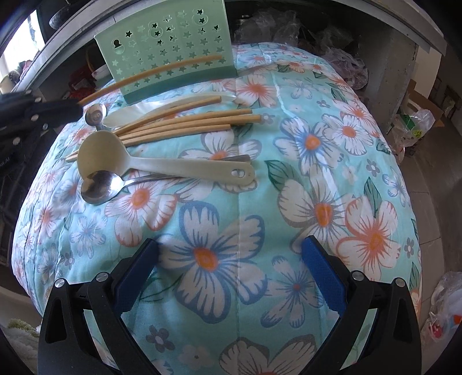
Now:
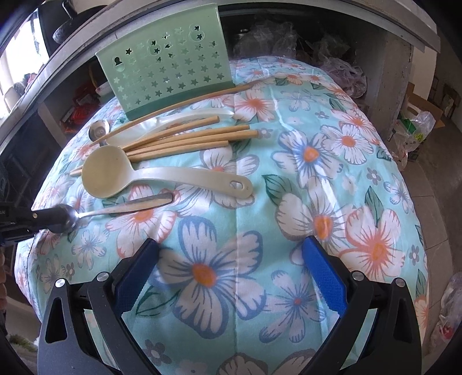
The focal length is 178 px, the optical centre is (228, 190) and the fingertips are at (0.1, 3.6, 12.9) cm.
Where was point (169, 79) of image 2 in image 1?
[170, 62]
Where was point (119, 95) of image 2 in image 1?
[118, 78]
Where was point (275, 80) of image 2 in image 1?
[277, 67]
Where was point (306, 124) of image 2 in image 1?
[308, 112]
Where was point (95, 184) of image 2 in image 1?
[91, 169]
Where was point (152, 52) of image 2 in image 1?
[153, 35]
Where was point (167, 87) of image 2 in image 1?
[168, 70]
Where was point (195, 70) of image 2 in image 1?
[196, 53]
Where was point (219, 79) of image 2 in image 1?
[221, 63]
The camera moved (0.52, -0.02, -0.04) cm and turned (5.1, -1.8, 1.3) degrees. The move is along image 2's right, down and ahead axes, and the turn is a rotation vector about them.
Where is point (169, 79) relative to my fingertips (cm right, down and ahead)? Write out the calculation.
Match in image 1: (170, 62)
Lens distortion: too large to triangulate
Depth: about 20.1 cm
Right of the camera: about -8.2 cm
Down from the camera: about -15.4 cm
Offset = (right, down, depth) - fingertips = (-8.2, -15.4, 20.1) - (0.1, 3.6, 12.9) = (-8.3, -19.0, 7.2) cm
Between the fingers? no
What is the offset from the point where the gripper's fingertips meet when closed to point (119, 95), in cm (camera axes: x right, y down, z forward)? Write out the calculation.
Match in image 1: (118, 78)
Lens distortion: too large to triangulate
Depth: about 20.7 cm
Right of the camera: about -16.8 cm
Down from the camera: about -14.6 cm
Offset = (right, down, depth) - fingertips = (-16.8, -14.6, 20.7) - (0.1, 3.6, 12.9) = (-16.9, -18.2, 7.8) cm
Between the fingers? no
